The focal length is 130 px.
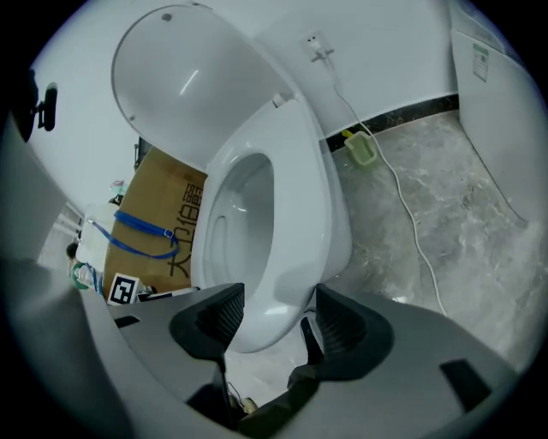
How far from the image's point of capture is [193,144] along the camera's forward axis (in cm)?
30.3

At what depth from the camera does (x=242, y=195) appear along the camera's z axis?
0.402m

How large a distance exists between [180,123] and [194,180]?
260 mm

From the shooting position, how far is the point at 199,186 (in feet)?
1.582

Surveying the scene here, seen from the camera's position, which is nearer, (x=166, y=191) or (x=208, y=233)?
(x=208, y=233)

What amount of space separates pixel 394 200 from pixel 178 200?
30.84 inches

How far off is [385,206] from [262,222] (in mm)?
446

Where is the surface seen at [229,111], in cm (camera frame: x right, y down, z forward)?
(-10.4, -24.7, 23.0)

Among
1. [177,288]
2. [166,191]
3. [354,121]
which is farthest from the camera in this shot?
[354,121]

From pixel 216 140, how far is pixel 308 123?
0.262 metres

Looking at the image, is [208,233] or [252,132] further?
[208,233]

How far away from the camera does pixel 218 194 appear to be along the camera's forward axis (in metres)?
0.330

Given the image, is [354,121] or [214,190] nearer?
[214,190]

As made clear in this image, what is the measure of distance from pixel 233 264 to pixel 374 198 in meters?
0.541

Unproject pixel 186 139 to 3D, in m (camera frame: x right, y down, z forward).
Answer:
(-0.251, -0.229, 0.285)

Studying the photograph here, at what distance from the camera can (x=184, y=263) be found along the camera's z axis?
372 mm

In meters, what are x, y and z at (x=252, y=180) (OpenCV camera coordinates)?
(-0.070, -0.121, 0.376)

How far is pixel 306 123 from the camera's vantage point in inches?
6.28

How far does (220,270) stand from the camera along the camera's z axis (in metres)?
0.314

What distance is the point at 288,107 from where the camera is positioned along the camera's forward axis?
18.5 cm

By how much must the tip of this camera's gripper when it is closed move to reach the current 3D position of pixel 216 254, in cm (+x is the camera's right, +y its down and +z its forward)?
(-15.6, 3.9, 22.5)

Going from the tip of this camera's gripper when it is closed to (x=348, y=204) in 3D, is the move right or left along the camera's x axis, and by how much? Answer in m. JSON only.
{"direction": "right", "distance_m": 0.307}

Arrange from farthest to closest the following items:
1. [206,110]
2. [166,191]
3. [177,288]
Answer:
[166,191] → [177,288] → [206,110]

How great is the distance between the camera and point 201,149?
1.057ft

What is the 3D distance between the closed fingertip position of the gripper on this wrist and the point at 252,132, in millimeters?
274

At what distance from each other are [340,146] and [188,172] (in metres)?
0.717

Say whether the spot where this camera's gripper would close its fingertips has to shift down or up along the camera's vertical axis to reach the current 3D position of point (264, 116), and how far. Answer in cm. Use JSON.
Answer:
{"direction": "up", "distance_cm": 26.3}
